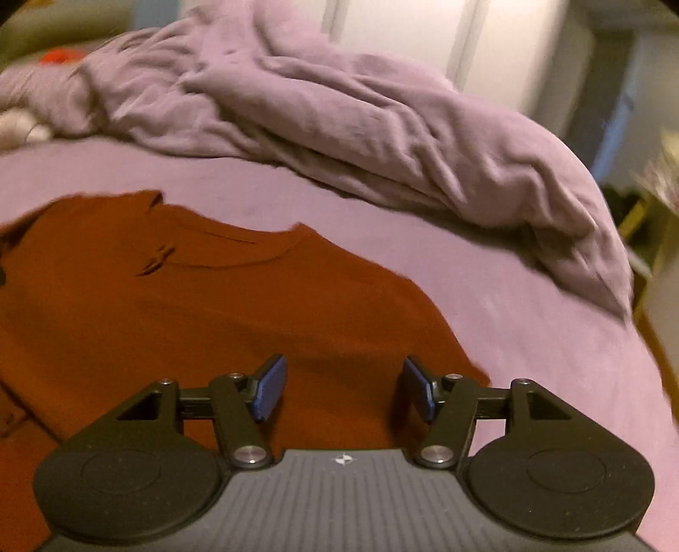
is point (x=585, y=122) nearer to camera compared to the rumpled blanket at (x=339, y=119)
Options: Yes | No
No
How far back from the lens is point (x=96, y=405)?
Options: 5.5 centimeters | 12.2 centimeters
12.2 centimeters
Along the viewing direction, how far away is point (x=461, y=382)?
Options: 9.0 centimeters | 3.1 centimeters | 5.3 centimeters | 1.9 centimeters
9.0 centimeters
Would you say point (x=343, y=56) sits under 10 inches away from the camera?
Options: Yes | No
No
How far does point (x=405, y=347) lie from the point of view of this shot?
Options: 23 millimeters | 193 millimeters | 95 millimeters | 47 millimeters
193 millimeters
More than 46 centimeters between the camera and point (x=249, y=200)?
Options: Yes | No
No
